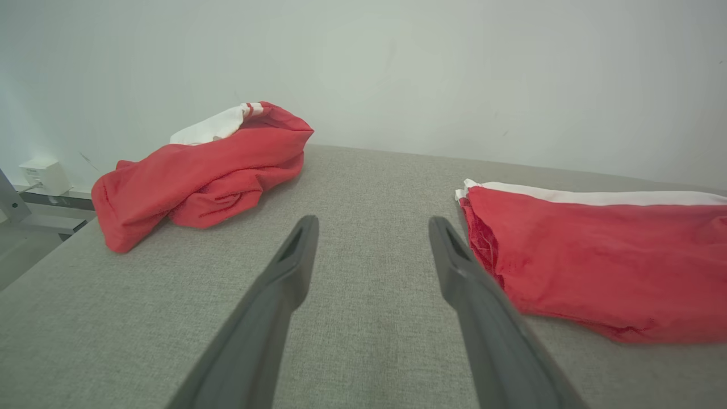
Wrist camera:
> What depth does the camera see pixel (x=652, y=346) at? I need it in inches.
7.2 in
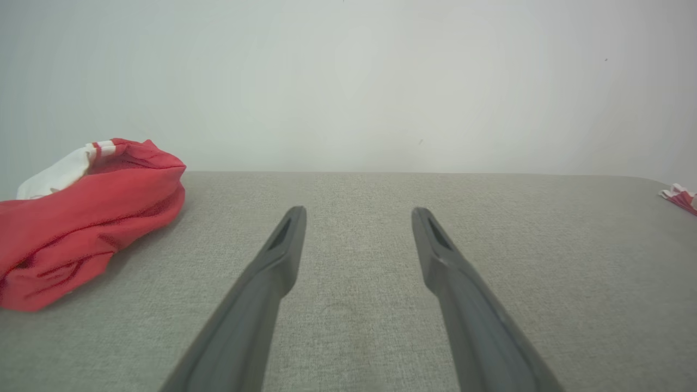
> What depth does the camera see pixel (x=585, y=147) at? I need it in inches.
24.2 in
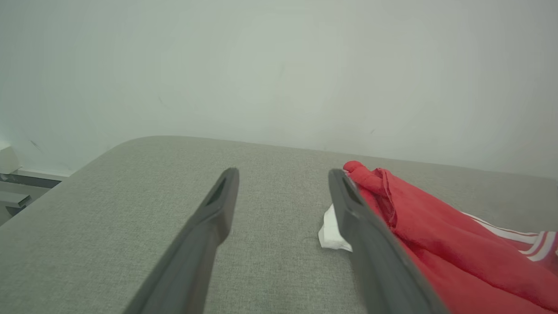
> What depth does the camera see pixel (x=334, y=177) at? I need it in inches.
4.0 in
